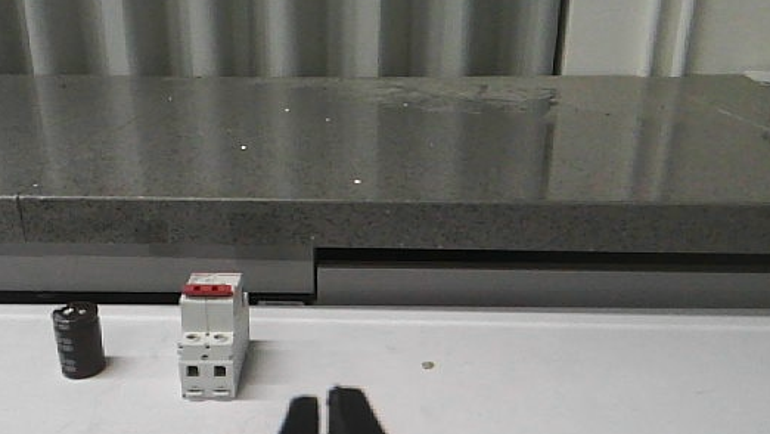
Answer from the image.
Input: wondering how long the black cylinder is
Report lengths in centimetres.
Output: about 5.1 centimetres
